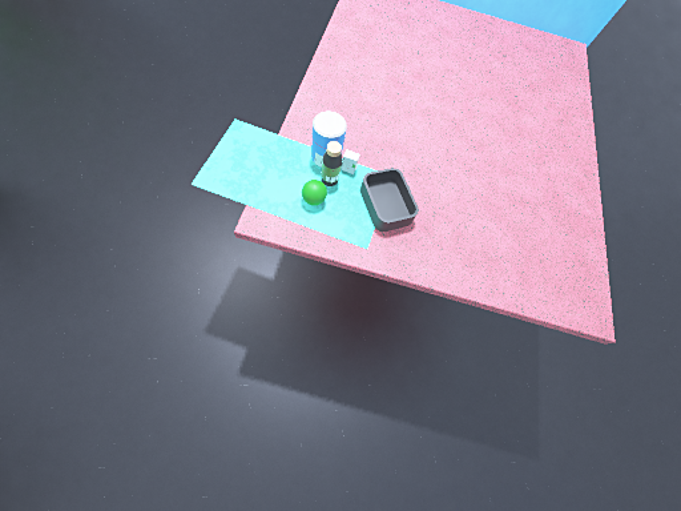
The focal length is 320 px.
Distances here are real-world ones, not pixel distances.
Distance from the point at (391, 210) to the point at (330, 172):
6.5 inches
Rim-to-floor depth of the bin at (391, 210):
1.5 inches
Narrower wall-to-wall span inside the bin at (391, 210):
3.4 inches
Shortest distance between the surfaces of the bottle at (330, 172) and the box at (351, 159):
0.7 inches
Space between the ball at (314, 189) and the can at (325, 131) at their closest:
2.5 inches
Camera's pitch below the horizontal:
66 deg
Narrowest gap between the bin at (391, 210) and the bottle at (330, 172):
2.2 inches
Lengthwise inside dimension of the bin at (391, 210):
4.8 inches
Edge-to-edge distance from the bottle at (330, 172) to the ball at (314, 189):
0.8 inches
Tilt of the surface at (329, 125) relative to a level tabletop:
0 deg
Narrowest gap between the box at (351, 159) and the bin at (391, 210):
1.4 inches
